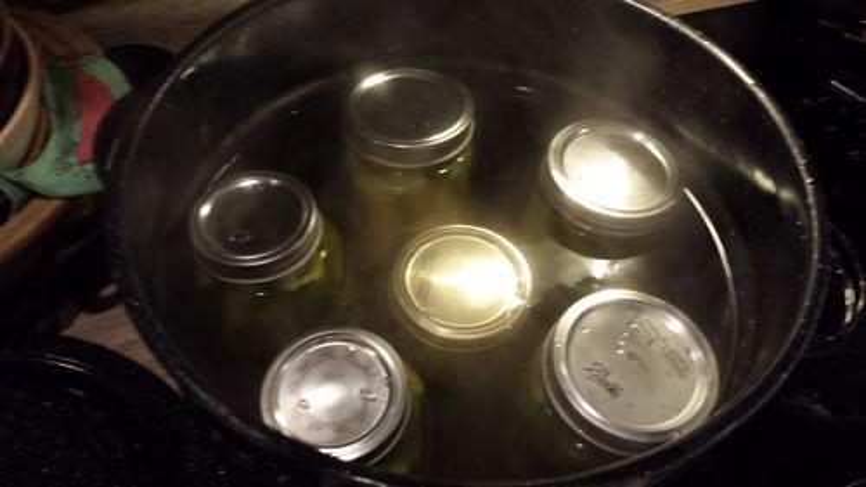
Tell me the distance from the viewpoint to the clear glass jar body near (281, 304).
[A] 25.1 in [B] 36.1 in [C] 51.9 in
Answer:
A
How far off is the clear glass jar body near (281, 304) from the glass mason jar near (613, 383)?
[A] 4.1 in [B] 20.9 in [C] 7.1 in [D] 12.2 in
Answer:
C
What's the distance from my viewpoint to the point at (513, 292)?
[A] 248.5 in [B] 116.1 in [C] 25.3 in [D] 54.2 in
Answer:
C
Which is farther out, the point at (501, 201) or the glass mason jar near (613, 383)?
[A] the point at (501, 201) [B] the glass mason jar near (613, 383)
Answer:
A
how far the point at (497, 122) from the point at (683, 283)
[A] 1.8 in [B] 1.0 in [C] 3.3 in [D] 6.0 in
Answer:
D
depth from camera for the point at (497, 122)
[A] 53.4 in [B] 8.5 in [C] 15.7 in [D] 28.9 in
Answer:
D
depth of the point at (683, 283)
[A] 26.6 in [B] 38.2 in [C] 54.8 in
Answer:
A
